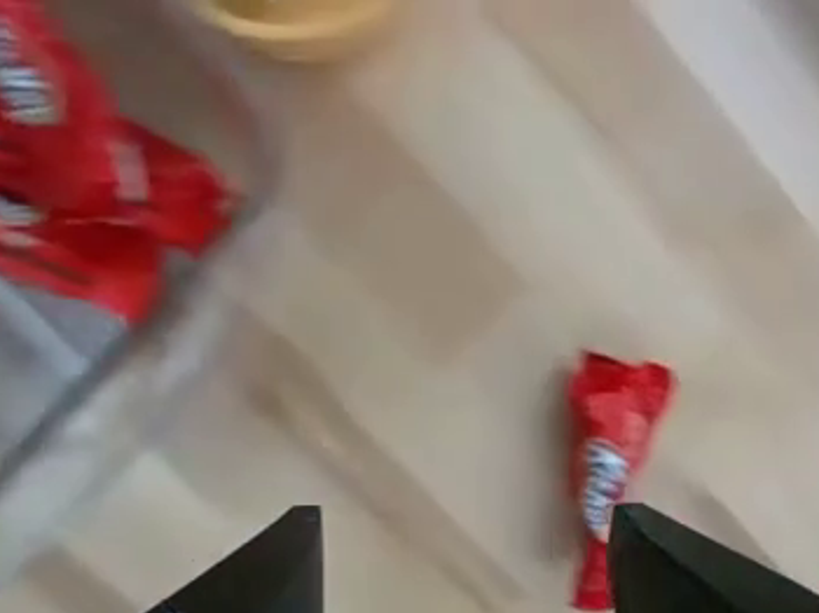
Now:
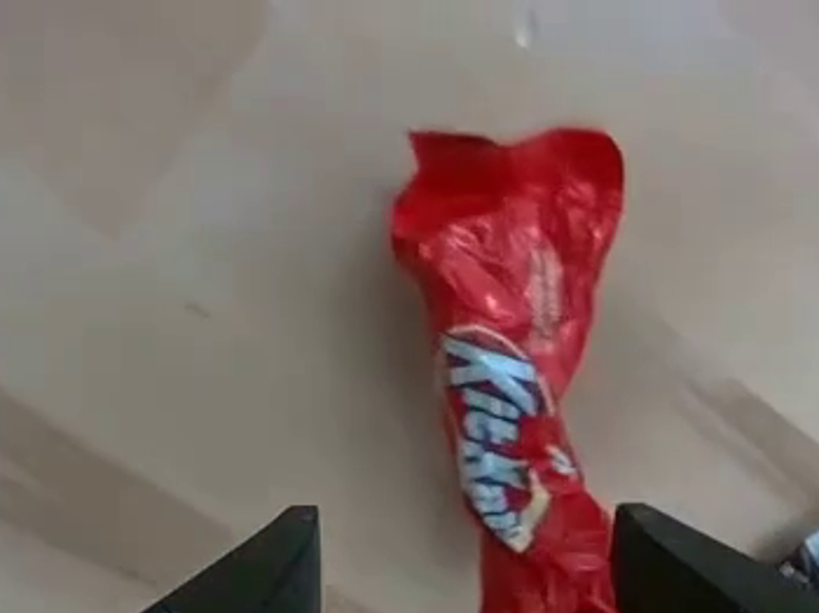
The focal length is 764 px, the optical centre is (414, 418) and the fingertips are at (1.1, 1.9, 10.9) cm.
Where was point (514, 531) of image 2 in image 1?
[603, 532]
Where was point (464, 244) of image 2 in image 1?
[601, 403]
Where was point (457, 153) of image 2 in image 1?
[602, 364]
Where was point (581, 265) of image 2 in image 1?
[651, 421]
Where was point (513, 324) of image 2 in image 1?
[620, 440]
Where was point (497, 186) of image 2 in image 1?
[619, 381]
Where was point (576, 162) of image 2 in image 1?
[655, 378]
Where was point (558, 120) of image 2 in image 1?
[649, 359]
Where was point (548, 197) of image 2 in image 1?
[641, 390]
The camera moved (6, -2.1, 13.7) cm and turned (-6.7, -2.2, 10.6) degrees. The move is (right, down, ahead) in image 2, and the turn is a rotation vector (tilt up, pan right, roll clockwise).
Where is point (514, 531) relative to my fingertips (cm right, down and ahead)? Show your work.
Match in image 1: (603, 532)
Lens distortion: small
Corrected for the turn = (603, 532) rotated by (6.7, 2.2, -10.6) degrees = (642, 404)
Parallax in x = 642 - 514 = 128 px
Pixels from centre = 642 - 414 = 228 px
Depth = (focal length * move right - pixels from centre * move ahead) / parallax = (764 * 6 - 228 * 13.7) / 128 = (4584 - 3123.6) / 128 = 1460.4 / 128 = 11.4 cm
Right of the camera = (x - centre x) * depth / focal length = (514 - 414) * 11.4 / 764 = 1.5 cm
Down from the camera = (y - centre y) * depth / focal length = (531 - 418) * 11.4 / 764 = 1.7 cm
Offset = (right, down, depth) - fingertips = (1.5, 1.7, 11.4) - (1.1, 1.9, 10.9) = (0.4, -0.2, 0.5) cm
Would the fingertips close on that exact spot? maybe
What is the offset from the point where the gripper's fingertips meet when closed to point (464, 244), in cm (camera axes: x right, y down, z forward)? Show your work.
Match in image 1: (601, 403)
Lens distortion: small
Corrected for the turn = (601, 403) rotated by (6.7, 2.2, -10.6) degrees = (620, 275)
Parallax in x = 620 - 464 = 156 px
Pixels from centre = 620 - 414 = 206 px
Depth = (focal length * move right - pixels from centre * move ahead) / parallax = (764 * 6 - 206 * 13.7) / 156 = (4584 - 2822.2) / 156 = 1761.8 / 156 = 11.3 cm
Right of the camera = (x - centre x) * depth / focal length = (464 - 414) * 11.3 / 764 = 0.7 cm
Down from the camera = (y - centre y) * depth / focal length = (244 - 418) * 11.3 / 764 = -2.6 cm
Offset = (right, down, depth) - fingertips = (0.7, -2.6, 11.3) - (1.1, 1.9, 10.9) = (-0.4, -4.5, 0.4) cm
Would the fingertips close on that exact spot? no
